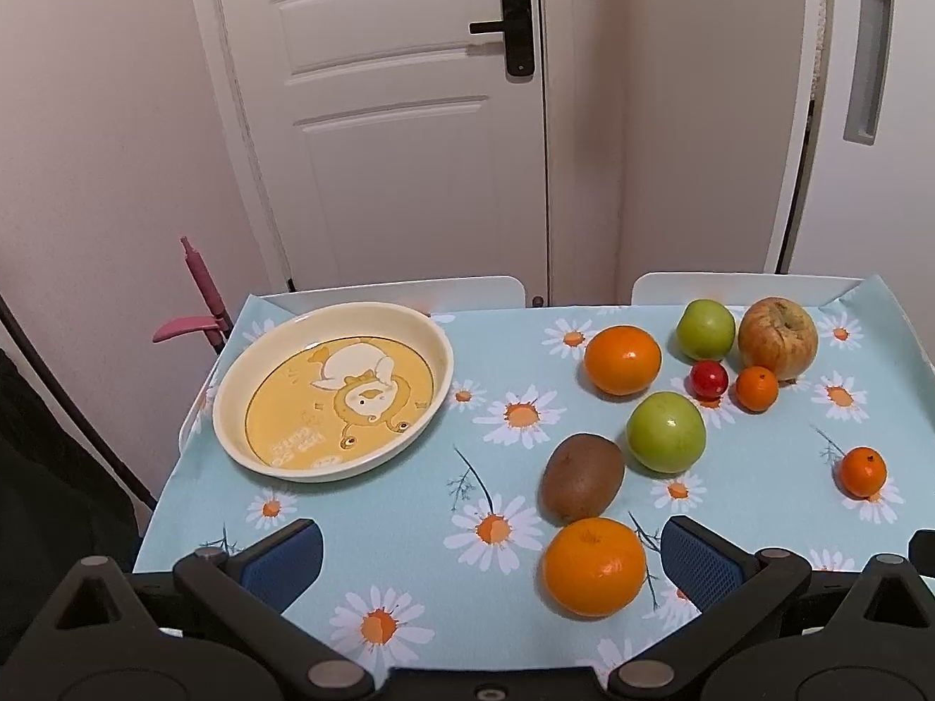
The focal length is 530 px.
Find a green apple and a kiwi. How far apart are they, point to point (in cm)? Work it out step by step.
Green apple: at (665, 431), depth ≈ 32.9 cm
Kiwi: at (582, 477), depth ≈ 32.2 cm
Gap across the image ≈ 6.3 cm
Depth gap = 32.9 - 32.2 = 0.7 cm
Distance = sqrt(gap across the image^2 + depth gap^2) = sqrt(6.3^2 + 0.7^2) = 6.3 cm
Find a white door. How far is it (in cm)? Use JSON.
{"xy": [386, 99], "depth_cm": 110.2}
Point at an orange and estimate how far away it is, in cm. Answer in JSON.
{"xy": [594, 568], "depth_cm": 26.7}
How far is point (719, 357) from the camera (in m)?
0.421
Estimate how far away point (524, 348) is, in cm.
46.3
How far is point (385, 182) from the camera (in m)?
1.262
